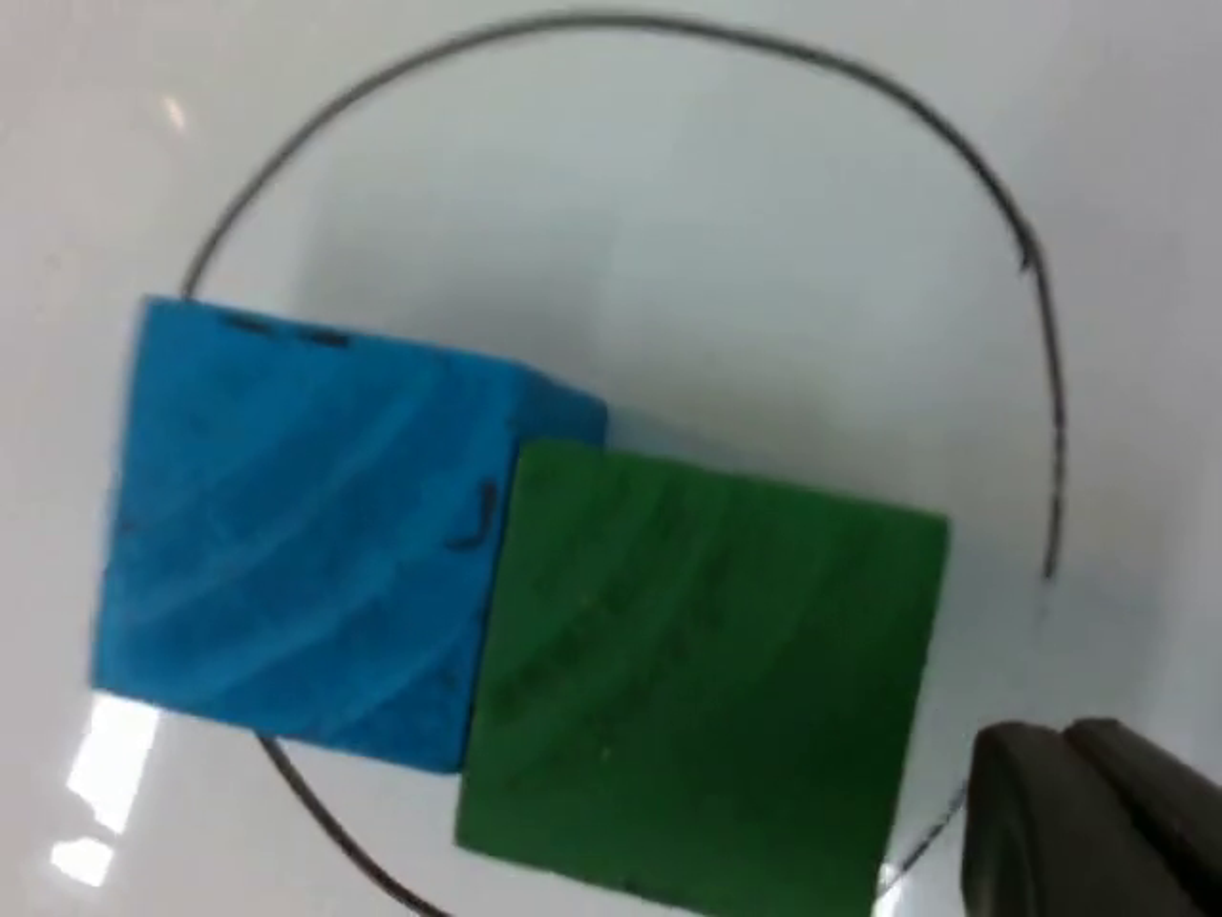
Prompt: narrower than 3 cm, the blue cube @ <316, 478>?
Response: no

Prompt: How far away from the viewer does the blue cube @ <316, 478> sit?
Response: 13.7 cm

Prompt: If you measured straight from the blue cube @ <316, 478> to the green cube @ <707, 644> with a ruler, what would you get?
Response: 5.0 cm

